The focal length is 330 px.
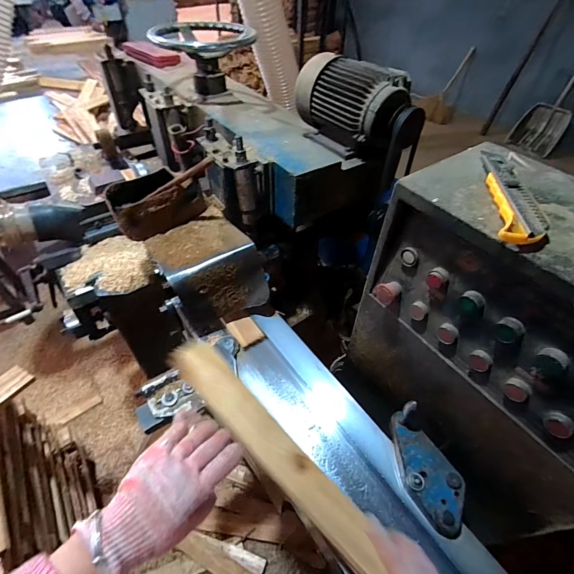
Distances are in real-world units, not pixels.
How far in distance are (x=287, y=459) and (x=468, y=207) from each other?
1.414 feet

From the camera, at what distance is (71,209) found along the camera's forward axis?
918 millimetres

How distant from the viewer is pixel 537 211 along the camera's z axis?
38.0 centimetres

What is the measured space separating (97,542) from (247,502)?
3.321 ft

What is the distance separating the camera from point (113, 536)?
0.317 metres

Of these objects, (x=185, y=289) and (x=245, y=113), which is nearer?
(x=185, y=289)

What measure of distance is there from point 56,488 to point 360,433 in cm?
85.2

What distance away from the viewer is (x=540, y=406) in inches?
16.45

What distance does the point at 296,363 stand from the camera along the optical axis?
0.745 meters

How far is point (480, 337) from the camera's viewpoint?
1.524 feet

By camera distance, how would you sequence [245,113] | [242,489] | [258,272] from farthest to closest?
[242,489] > [245,113] > [258,272]

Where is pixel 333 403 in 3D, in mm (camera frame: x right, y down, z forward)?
(96, 240, 680)

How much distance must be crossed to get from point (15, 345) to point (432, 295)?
195.4 centimetres

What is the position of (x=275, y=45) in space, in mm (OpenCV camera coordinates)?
(-36, -783, 1070)

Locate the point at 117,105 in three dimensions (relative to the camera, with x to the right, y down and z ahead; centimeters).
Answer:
(-65.0, -69.6, 126.9)

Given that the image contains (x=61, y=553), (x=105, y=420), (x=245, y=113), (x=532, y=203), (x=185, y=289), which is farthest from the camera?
(x=105, y=420)

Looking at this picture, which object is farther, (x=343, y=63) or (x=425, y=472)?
(x=343, y=63)

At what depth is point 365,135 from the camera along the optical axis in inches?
29.80

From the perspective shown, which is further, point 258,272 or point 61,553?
point 258,272

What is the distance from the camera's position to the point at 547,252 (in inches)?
14.29

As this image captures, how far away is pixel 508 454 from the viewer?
0.506m

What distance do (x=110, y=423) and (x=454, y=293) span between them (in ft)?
4.765

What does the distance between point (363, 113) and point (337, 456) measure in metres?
0.716
